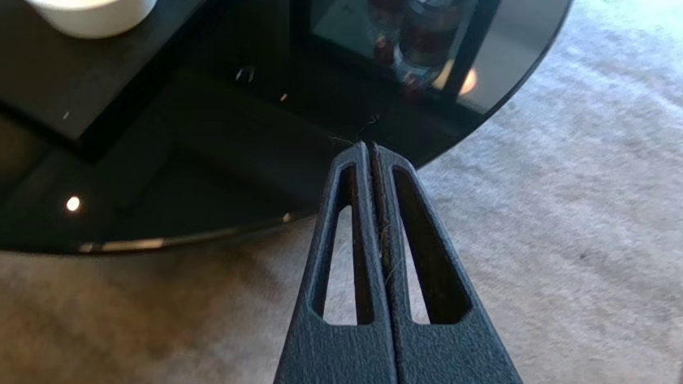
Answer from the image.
Question: What depth would a depth sensor at the camera report for point (311, 128) (inches)?
Answer: The estimated depth of point (311, 128) from the camera is 16.6 inches.

Question: Looking at this photo, what's the depth of point (668, 201) (inches)?
Answer: The estimated depth of point (668, 201) from the camera is 37.0 inches.

Question: Distance, point (490, 196) to point (276, 36) (inches)?
Answer: Taking depth into account, point (490, 196) and point (276, 36) are 22.4 inches apart.

